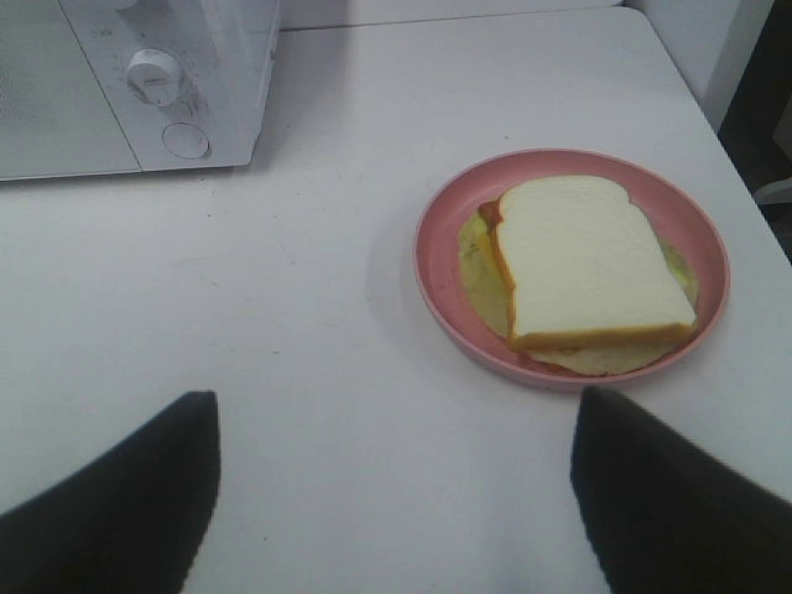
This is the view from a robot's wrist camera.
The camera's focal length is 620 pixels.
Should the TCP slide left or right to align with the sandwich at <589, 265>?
Right
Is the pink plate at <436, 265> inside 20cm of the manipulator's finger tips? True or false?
False
